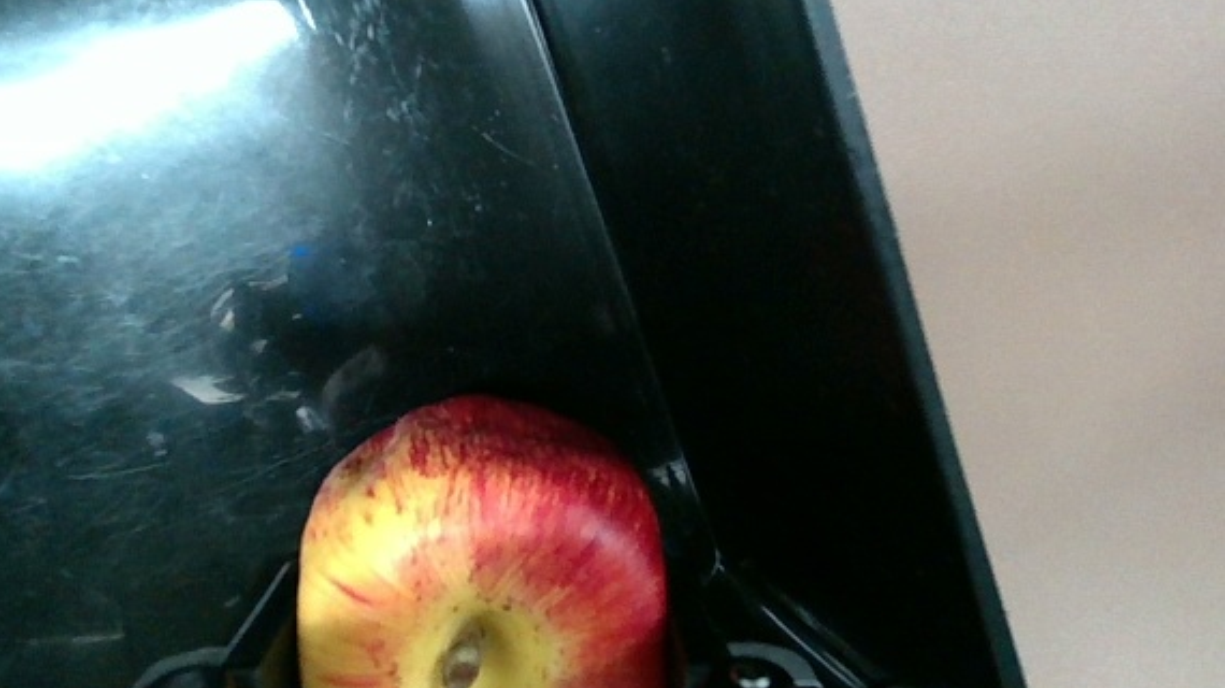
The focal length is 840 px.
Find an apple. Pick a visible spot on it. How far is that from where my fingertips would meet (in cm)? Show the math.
Where the fingertips would meet: at (491, 597), depth ≈ 16.4 cm
Apple: at (482, 568), depth ≈ 12.8 cm
Ahead = object depth − fingertip depth = 12.8 − 16.4 = -3.6 cm
Right of the fingertips ≈ 0.1 cm
Down from the fingertips ≈ -1.8 cm
Straight-line distance = √(ahead² + right² + down²) = √((-3.6)² + 0.1² + (-1.8)²) = 4.0 cm
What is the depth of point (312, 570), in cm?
13.0
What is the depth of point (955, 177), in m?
0.228
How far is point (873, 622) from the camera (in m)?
0.161
